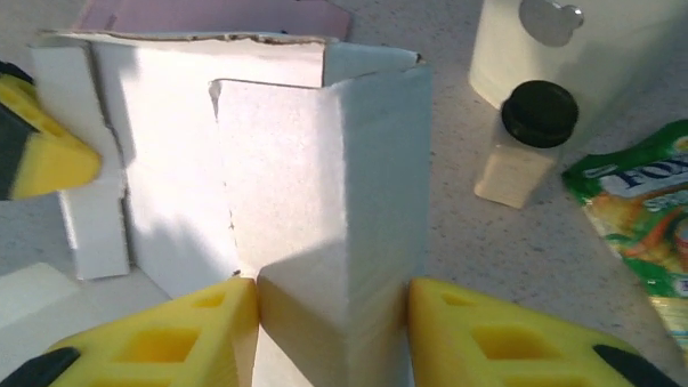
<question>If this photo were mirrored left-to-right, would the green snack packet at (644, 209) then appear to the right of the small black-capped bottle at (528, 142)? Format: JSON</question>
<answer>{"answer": "no"}</answer>
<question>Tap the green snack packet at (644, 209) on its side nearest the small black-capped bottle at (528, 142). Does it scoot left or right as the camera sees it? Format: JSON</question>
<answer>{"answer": "right"}</answer>
